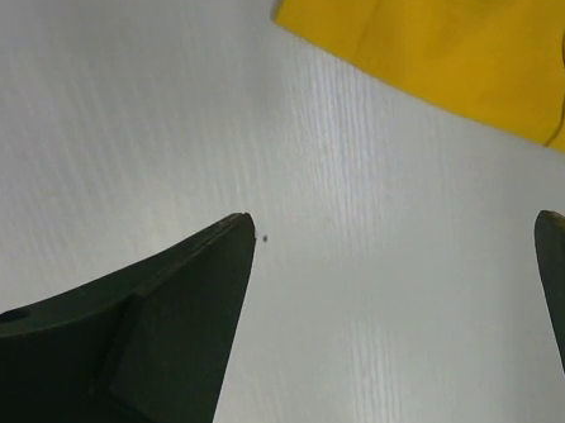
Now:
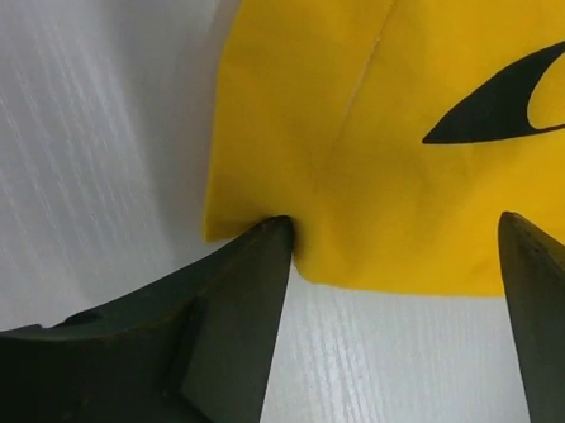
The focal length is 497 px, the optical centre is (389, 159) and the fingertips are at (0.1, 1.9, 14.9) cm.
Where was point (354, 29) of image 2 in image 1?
out of view
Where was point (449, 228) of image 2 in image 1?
[464, 55]
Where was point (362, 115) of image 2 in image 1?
out of view
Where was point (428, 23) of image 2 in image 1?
out of view
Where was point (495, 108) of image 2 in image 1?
out of view
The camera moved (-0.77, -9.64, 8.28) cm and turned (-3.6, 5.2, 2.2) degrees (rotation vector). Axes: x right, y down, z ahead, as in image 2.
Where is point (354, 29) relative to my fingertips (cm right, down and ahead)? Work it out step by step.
In image 1: out of view, so can't triangulate
Estimated depth: about 13.4 cm
Right of the camera = (x - centre x) * depth / focal length = (354 - 389) * 13.4 / 497 = -0.9 cm
Down from the camera = (y - centre y) * depth / focal length = (29 - 159) * 13.4 / 497 = -3.5 cm
Offset = (right, down, depth) - fingertips = (-0.9, -3.5, 13.4) - (0.1, 1.9, 14.9) = (-1.0, -5.4, -1.5) cm
Between the fingers? no
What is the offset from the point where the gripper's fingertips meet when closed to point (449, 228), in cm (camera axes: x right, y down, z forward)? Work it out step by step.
In image 1: (464, 55)
Lens distortion: small
Corrected for the turn = (464, 55) rotated by (3.6, -5.2, -2.2) degrees = (415, 21)
Shift in y = 21 - 228 = -207 px
Pixels from centre = 21 - 159 = -138 px
Depth = (focal length * move down - pixels from centre * move ahead) / shift = (497 * (-9.64) - (-138) * 8.28) / (-207) = (-4791.08 - (-1142.64)) / (-207) = -3648.44 / (-207) = 17.6 cm
Right of the camera = (x - centre x) * depth / focal length = (449 - 389) * 17.6 / 497 = 2.1 cm
Down from the camera = (y - centre y) * depth / focal length = (228 - 159) * 17.6 / 497 = 2.4 cm
Offset = (right, down, depth) - fingertips = (2.1, 2.4, 17.6) - (0.1, 1.9, 14.9) = (2.0, 0.5, 2.7) cm
Between the fingers? no
